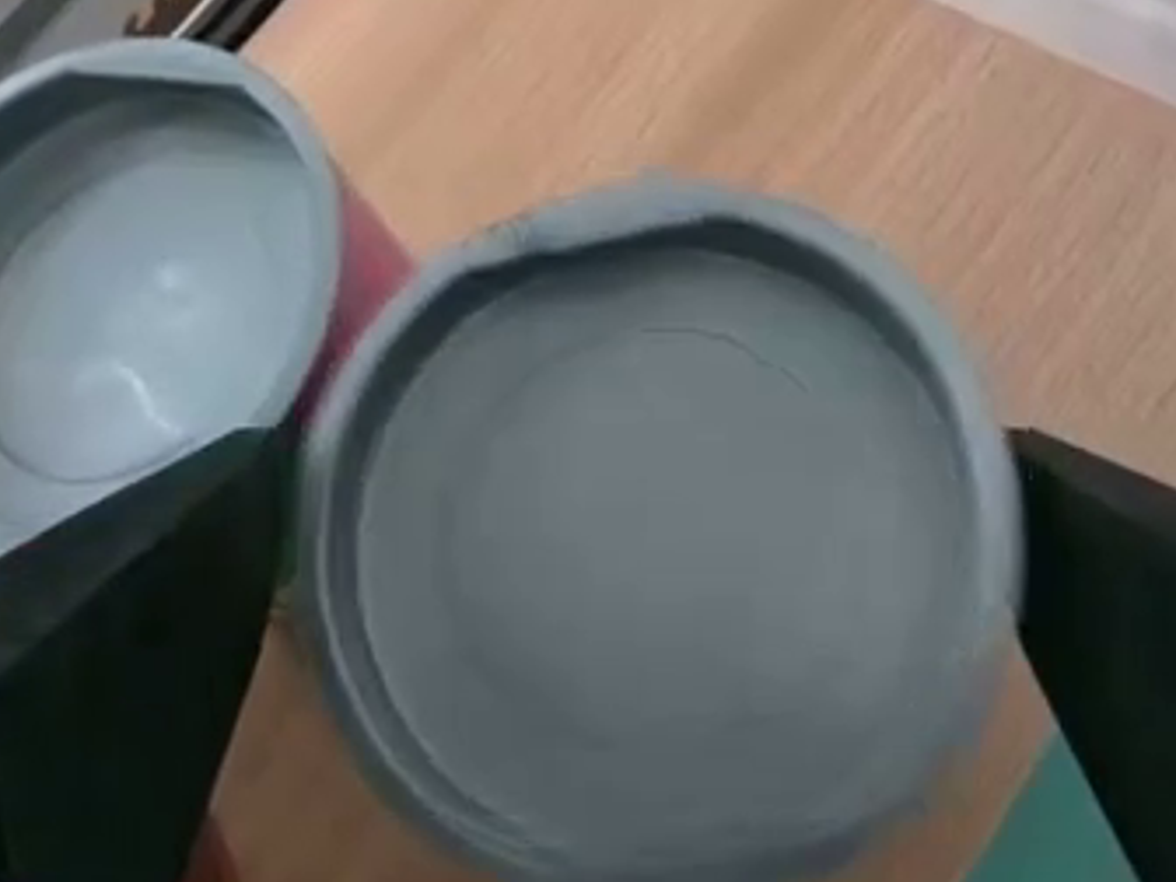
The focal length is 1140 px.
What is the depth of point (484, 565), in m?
0.107
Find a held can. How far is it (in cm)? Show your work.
Pixel: (659, 533)
Edges: (300, 527), (1017, 545)
Size in pixels = √((1017 − 300)² + (545 − 527)²) = 717 px
Actual size ≈ 6.3 cm
Depth = focal length × actual size ÷ size in pixels = 1140 × 6.3 ÷ 717 = 10.0 cm
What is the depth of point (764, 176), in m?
0.200
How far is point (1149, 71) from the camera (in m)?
0.191
